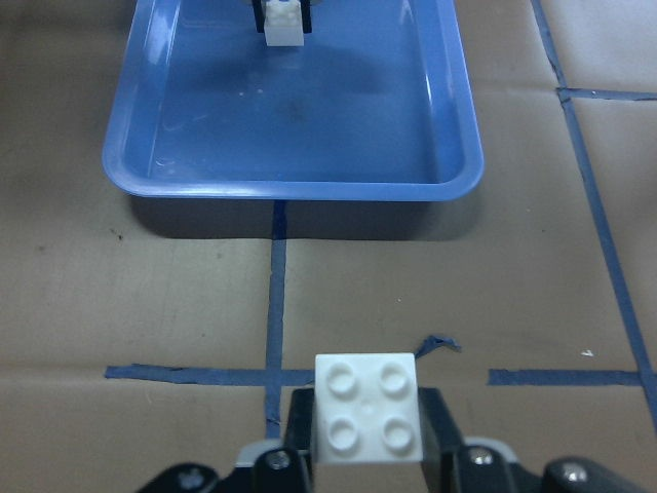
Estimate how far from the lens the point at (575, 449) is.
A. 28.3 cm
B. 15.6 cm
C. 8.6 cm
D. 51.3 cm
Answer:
A. 28.3 cm
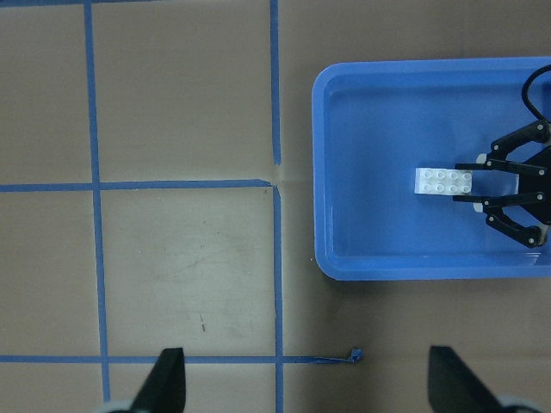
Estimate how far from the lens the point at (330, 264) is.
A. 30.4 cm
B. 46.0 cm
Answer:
B. 46.0 cm
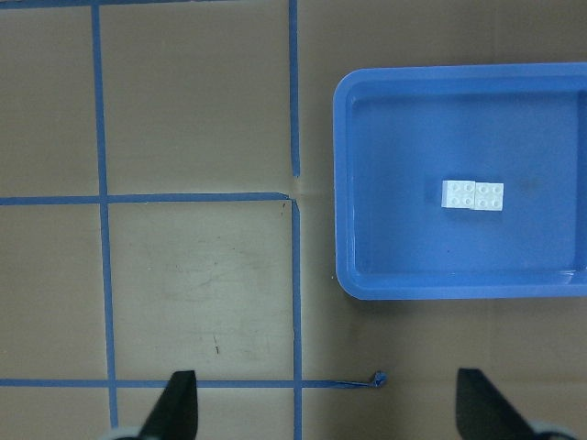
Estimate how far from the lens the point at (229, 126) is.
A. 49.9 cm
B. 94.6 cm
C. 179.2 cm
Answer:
A. 49.9 cm
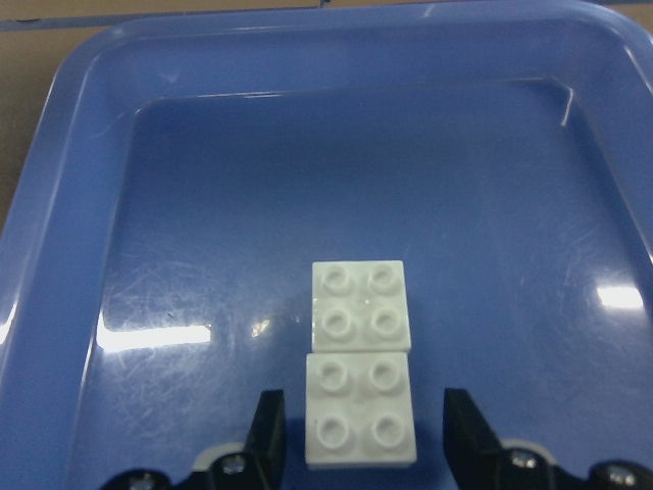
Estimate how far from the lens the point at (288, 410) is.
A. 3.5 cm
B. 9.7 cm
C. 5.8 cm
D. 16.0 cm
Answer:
D. 16.0 cm
